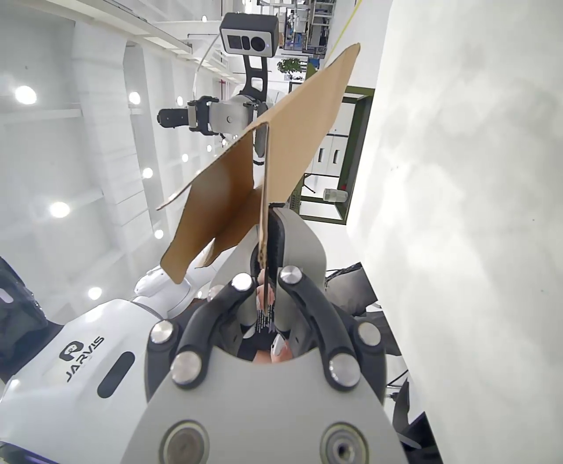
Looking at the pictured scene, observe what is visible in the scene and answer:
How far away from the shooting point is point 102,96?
364.2 centimetres

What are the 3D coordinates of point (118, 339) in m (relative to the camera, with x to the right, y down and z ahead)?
(-0.248, 0.190, 0.343)

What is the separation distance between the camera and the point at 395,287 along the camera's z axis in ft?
1.210

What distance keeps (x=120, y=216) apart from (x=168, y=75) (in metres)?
3.519

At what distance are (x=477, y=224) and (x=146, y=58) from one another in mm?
6115

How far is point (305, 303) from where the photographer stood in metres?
0.074

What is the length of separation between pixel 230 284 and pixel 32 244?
4.458 m

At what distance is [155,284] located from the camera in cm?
51.1

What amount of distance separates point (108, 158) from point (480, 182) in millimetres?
4953

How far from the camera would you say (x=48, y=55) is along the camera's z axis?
288.0 cm

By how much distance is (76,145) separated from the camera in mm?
3422

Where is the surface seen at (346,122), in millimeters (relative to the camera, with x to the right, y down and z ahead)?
(536, -705, 1424)

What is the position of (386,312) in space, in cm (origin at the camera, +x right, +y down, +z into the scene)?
(22.8, 17.1, 39.6)

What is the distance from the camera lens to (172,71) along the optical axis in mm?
4960

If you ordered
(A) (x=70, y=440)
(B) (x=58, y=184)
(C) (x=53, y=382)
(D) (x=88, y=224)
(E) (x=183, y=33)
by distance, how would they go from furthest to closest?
1. (E) (x=183, y=33)
2. (D) (x=88, y=224)
3. (B) (x=58, y=184)
4. (C) (x=53, y=382)
5. (A) (x=70, y=440)

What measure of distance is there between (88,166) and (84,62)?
174.2cm

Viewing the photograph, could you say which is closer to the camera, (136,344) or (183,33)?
(136,344)

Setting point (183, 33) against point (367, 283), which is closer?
point (367, 283)

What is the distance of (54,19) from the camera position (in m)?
2.836

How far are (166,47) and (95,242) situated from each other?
4.483m

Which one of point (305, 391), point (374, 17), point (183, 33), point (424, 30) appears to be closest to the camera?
point (305, 391)

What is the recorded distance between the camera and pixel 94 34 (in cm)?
333.4

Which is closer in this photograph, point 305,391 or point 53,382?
point 305,391
